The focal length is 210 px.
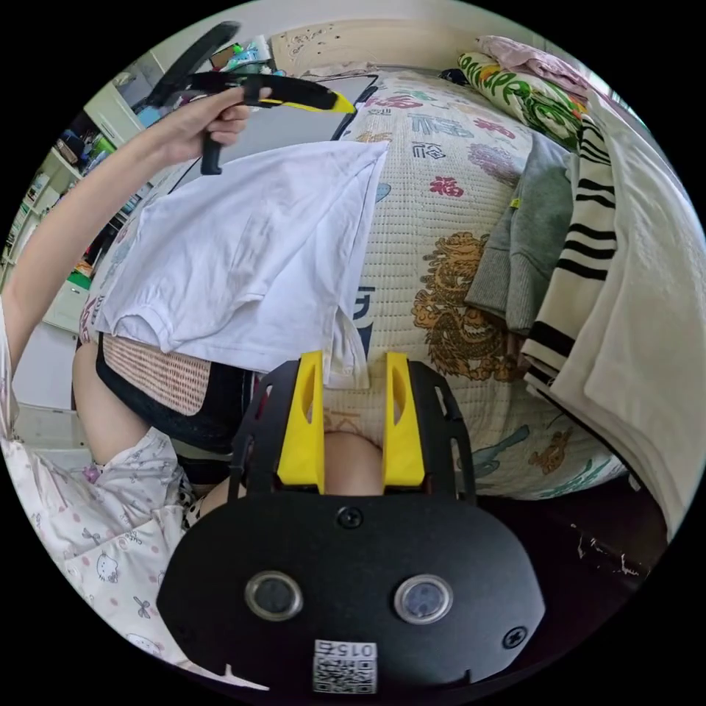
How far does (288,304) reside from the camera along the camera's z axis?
0.855ft

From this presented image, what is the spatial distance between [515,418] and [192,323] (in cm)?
48.1

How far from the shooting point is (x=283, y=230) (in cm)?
28.0

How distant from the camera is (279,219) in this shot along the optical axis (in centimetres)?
28.5

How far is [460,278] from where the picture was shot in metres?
0.25

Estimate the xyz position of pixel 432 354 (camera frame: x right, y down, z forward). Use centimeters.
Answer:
(9.1, -0.6, 23.8)

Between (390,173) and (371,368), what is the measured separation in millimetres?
374

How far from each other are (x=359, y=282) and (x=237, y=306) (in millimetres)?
175

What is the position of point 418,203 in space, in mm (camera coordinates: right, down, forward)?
(105, -259, 281)

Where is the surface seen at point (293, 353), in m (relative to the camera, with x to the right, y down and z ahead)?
(-0.075, -0.008, 0.248)

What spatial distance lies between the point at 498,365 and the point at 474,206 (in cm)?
27.9

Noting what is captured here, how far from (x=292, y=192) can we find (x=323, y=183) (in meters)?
0.06

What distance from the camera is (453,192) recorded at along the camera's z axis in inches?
11.01

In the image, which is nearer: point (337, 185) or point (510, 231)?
point (510, 231)

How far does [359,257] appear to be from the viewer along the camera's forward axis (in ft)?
0.87

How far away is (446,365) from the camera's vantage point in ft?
0.77

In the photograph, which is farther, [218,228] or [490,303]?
[218,228]

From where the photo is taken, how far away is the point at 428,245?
0.27 meters

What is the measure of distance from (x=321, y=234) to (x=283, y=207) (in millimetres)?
105

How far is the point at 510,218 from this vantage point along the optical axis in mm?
218
